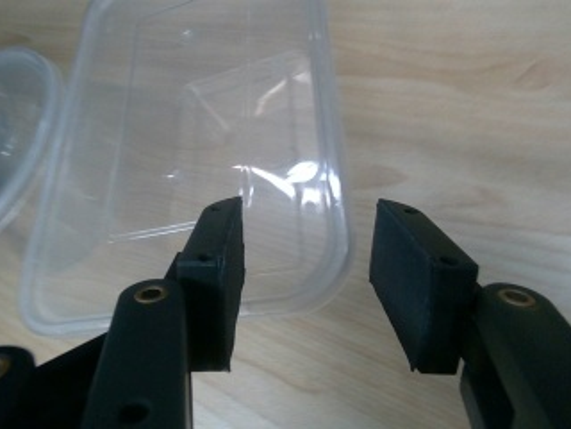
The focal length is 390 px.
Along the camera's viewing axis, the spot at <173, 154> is 0.22 meters out.
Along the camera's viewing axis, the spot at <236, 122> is 0.21 meters out.
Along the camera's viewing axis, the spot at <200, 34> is 0.25 meters out.
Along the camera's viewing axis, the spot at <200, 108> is 0.23 meters out.
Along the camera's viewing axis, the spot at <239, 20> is 0.25 meters out.
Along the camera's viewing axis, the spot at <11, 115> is 0.29 meters out.
